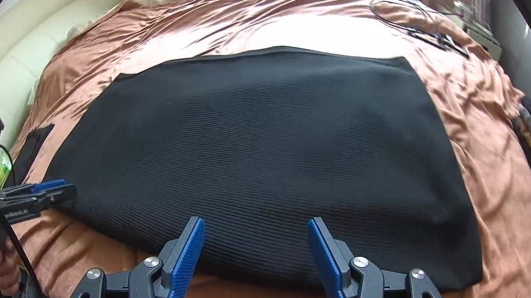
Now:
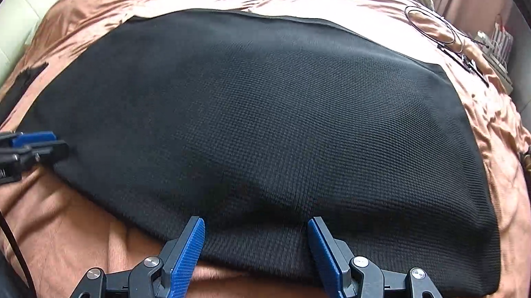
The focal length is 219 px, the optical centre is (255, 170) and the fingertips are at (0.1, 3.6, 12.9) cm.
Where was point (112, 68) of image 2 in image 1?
[113, 125]
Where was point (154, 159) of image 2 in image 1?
[155, 190]
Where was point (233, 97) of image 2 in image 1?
[215, 131]
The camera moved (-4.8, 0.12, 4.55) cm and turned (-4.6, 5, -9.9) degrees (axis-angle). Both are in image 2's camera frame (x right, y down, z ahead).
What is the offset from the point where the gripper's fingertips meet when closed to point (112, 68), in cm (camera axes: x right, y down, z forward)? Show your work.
Match in image 1: (113, 125)
Lens distortion: too large to triangulate
Estimated depth ≈ 20.0 cm
Right of the camera ≈ -17.2 cm
Down from the camera ≈ -12.3 cm
From the fingertips = (right, down, depth) − fingertips = (-17.2, -12.3, 20.0) − (0.1, 3.6, 12.9) = (-17.3, -15.9, 7.1) cm
Between the fingers? no
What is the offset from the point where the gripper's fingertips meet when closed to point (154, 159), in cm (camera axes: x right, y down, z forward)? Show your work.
Match in image 1: (155, 190)
Lens distortion: too large to triangulate
Estimated depth ≈ 14.7 cm
Right of the camera ≈ -7.3 cm
Down from the camera ≈ -0.8 cm
From the fingertips = (right, down, depth) − fingertips = (-7.3, -0.8, 14.7) − (0.1, 3.6, 12.9) = (-7.4, -4.4, 1.8) cm
Between the fingers? no
